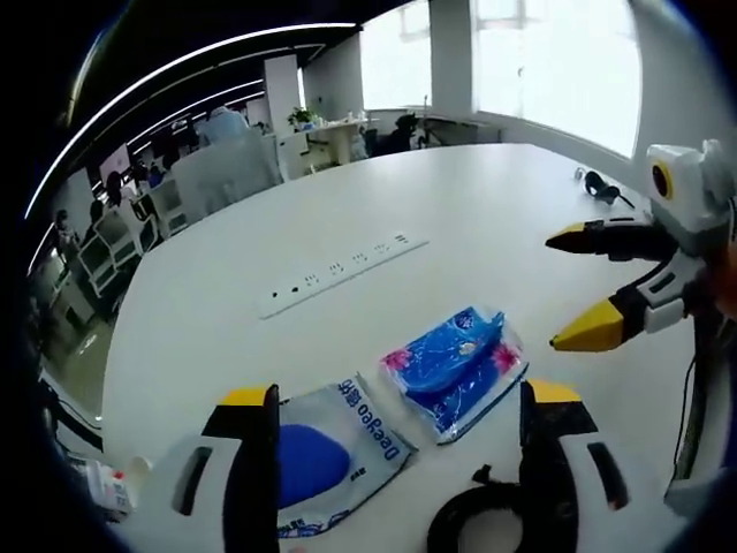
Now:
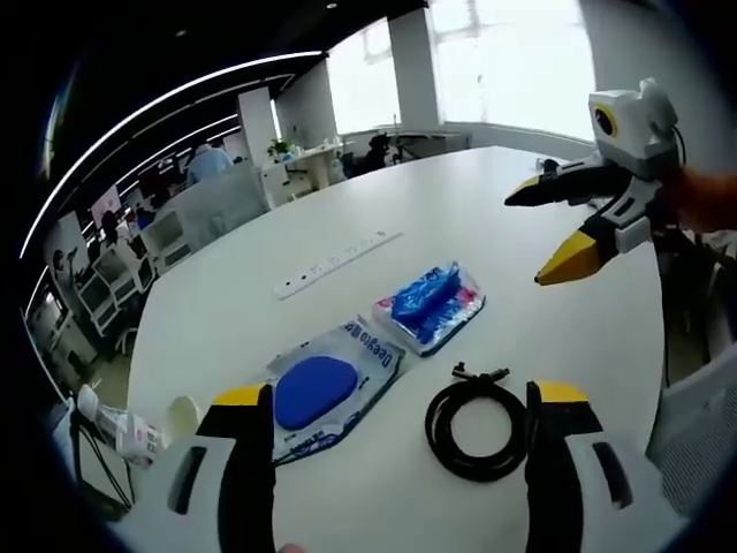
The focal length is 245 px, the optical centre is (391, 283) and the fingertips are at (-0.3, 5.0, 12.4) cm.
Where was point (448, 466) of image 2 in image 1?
out of view
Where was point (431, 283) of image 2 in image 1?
[461, 334]
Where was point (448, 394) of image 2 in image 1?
[460, 506]
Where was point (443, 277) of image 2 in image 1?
[481, 329]
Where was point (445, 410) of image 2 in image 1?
[452, 526]
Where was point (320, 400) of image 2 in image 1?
[302, 482]
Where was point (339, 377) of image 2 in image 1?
[326, 459]
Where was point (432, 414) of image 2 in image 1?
[438, 526]
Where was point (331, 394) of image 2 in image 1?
[315, 478]
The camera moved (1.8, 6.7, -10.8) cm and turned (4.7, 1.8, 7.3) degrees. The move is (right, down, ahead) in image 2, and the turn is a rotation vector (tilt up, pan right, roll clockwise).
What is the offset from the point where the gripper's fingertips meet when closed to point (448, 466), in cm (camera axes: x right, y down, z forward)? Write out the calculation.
Same point in image 1: out of view, so can't triangulate
Depth by eye ≈ 17.1 cm
Right of the camera ≈ 5.1 cm
Down from the camera ≈ 16.4 cm
Offset = (right, down, depth) - fingertips = (5.1, 16.4, 17.1) - (-0.3, 5.0, 12.4) = (5.4, 11.4, 4.7) cm
Is that point where the fingertips would close? no
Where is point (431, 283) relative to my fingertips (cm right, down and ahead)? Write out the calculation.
Same point in image 1: (461, 334)
Lens distortion: small
Corrected for the turn = (461, 334) rotated by (-4.7, -1.8, -7.3) degrees = (461, 346)
Parallax in y = 346 - 283 = 63 px
Pixels from centre = 346 - 283 = 63 px
Depth = (focal length · move down - pixels from centre · move ahead) / parallax = (245 · 6.7 - 63 · (-10.8)) / 63 = (1641.5 - (-680.4)) / 63 = 2321.9 / 63 = 36.9 cm
Right of the camera = (x - centre x) · depth / focal length = (431 - 391) · 36.9 / 245 = 6.0 cm
Down from the camera = (y - centre y) · depth / focal length = (283 - 283) · 36.9 / 245 = 0.0 cm
Offset = (right, down, depth) - fingertips = (6.0, 0.0, 36.9) - (-0.3, 5.0, 12.4) = (6.3, -5.0, 24.5) cm
Is that point where the fingertips would close? no
